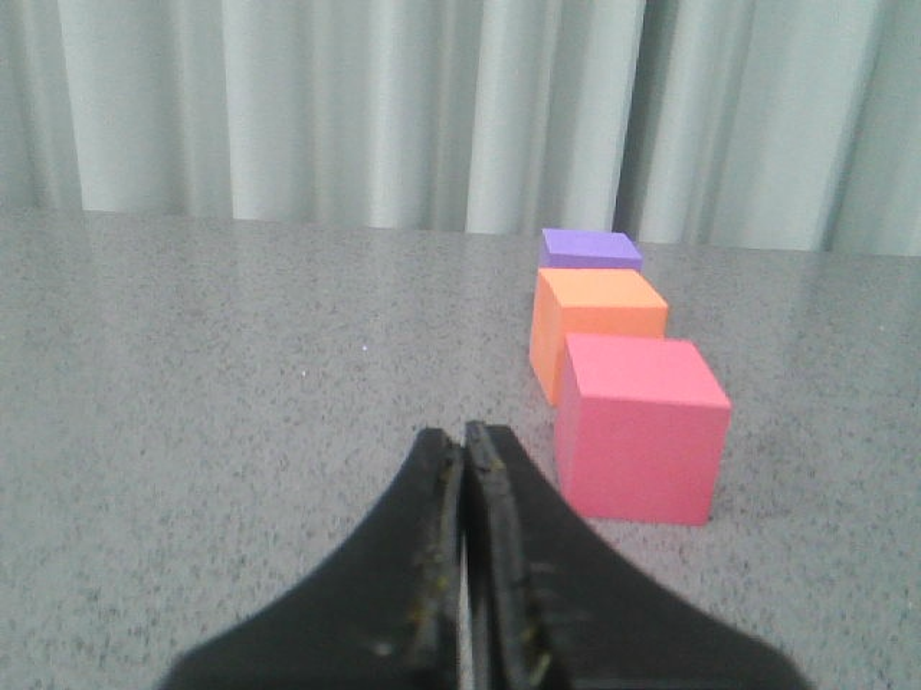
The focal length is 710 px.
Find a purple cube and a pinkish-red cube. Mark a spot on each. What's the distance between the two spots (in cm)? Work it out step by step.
Purple cube: at (567, 247), depth ≈ 46.8 cm
Pinkish-red cube: at (643, 406), depth ≈ 28.6 cm
Offset across the image ≈ 8.1 cm
Depth offset = 46.8 - 28.6 = 18.2 cm
Straight-line distance = √(offset across the image² + depth offset²) = √(8.1² + 18.2²) = 19.9 cm
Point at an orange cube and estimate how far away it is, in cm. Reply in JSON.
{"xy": [577, 301], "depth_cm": 37.6}
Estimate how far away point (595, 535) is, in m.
0.078
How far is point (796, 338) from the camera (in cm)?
50.6
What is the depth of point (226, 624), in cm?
24.5
